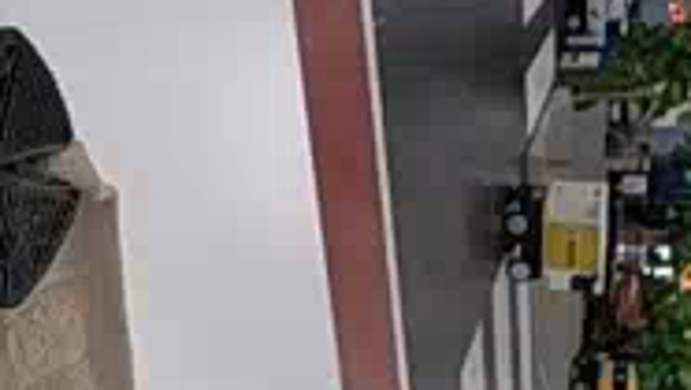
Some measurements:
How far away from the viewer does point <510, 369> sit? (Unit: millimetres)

5929 millimetres

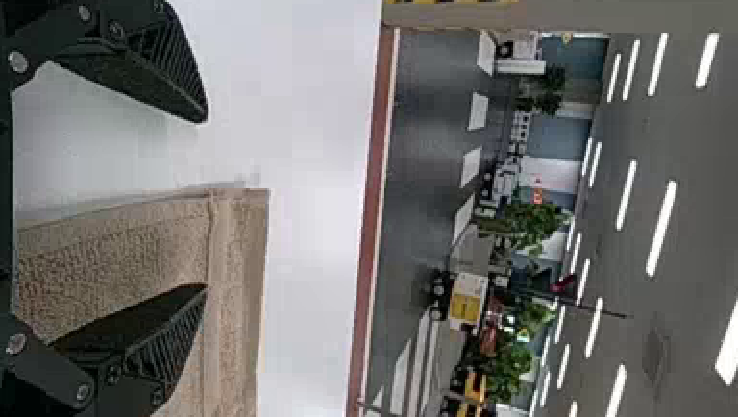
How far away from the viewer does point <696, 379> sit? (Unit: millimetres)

3824 millimetres

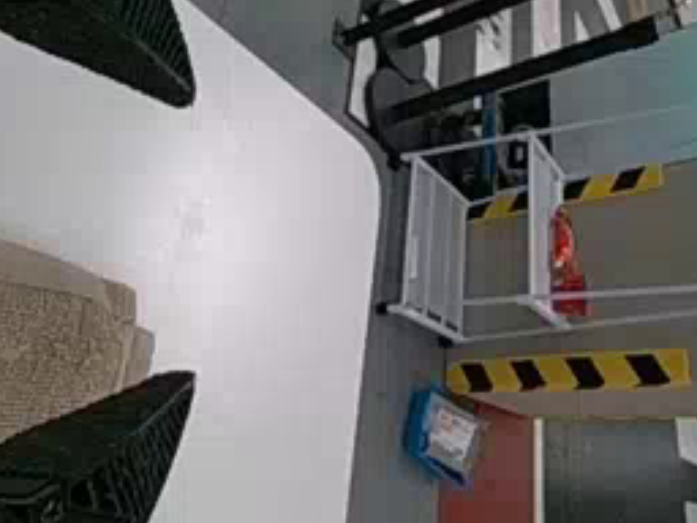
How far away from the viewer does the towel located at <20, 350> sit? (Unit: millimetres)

233 millimetres

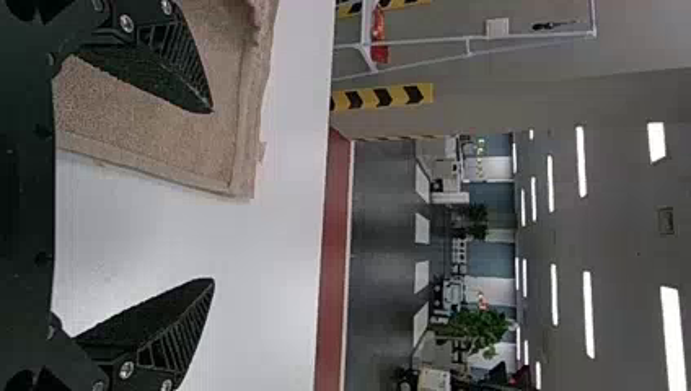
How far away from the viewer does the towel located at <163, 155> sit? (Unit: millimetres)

261 millimetres

